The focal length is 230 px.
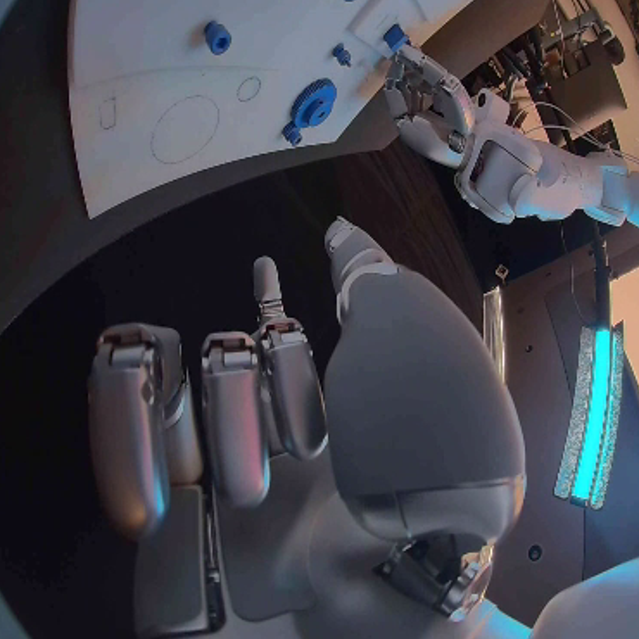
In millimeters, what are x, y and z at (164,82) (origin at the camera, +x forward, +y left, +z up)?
(103, 105, 124)

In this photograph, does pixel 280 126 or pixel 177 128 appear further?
pixel 280 126

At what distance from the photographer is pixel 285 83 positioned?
0.184m

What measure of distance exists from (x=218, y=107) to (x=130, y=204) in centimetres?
12.2

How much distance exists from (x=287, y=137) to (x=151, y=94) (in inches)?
7.27

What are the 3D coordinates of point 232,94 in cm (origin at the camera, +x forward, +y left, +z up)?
(15.6, 7.7, 15.4)

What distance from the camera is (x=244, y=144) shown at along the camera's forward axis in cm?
23.1

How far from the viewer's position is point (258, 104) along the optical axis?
0.619 feet

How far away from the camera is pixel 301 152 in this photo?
383mm

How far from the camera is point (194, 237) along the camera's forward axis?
27.9cm

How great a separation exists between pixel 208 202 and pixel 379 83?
29.5cm

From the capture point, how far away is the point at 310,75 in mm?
191

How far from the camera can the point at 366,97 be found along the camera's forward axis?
0.305m

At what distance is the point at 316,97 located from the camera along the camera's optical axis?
0.217 metres

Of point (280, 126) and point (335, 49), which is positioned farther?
point (280, 126)

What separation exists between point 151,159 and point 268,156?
0.207m

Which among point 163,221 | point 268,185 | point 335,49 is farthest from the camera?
point 268,185

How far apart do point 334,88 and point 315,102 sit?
0.098 feet

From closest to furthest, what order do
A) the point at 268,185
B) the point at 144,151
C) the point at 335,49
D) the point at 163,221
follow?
the point at 144,151 < the point at 335,49 < the point at 163,221 < the point at 268,185

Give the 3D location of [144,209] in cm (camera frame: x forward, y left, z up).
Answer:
(20.8, 19.8, 9.6)

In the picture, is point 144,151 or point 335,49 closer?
point 144,151

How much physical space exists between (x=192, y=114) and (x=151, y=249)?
0.488 ft

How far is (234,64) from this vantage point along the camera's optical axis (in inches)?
5.09
